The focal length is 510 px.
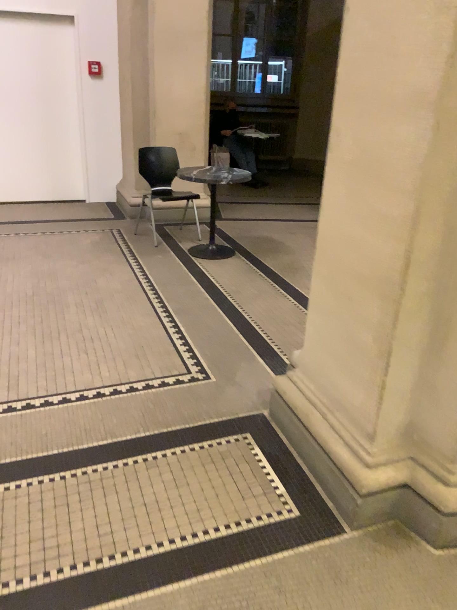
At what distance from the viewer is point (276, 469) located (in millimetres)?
2025

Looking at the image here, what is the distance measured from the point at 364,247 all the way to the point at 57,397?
1597 mm

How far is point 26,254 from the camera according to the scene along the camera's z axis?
14.1 ft

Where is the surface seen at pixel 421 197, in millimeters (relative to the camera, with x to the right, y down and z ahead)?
(568, -294, 1482)

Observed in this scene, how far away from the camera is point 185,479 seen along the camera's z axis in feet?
6.46

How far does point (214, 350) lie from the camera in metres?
2.93

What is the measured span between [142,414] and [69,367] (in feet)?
1.97

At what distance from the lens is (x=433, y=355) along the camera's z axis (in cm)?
165

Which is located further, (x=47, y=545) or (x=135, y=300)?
(x=135, y=300)

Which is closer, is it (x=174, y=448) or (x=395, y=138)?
(x=395, y=138)

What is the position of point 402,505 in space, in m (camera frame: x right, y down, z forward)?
(0.62, 0.74, 1.80)

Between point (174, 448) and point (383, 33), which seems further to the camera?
point (174, 448)

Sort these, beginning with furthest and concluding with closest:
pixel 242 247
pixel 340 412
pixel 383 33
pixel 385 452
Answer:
pixel 242 247, pixel 340 412, pixel 385 452, pixel 383 33

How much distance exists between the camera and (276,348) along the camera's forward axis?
9.81 feet

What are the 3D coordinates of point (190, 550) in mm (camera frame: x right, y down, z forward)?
(-123, 833, 1673)

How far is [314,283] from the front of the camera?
80.0 inches

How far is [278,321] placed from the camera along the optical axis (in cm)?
331

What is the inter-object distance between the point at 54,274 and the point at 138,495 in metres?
2.45

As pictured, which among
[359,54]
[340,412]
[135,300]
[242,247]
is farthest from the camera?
[242,247]

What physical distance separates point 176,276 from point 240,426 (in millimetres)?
1919

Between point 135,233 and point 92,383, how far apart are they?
8.77 feet

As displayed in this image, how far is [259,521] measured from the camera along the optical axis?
1.79 metres

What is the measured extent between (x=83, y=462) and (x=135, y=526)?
16.0 inches
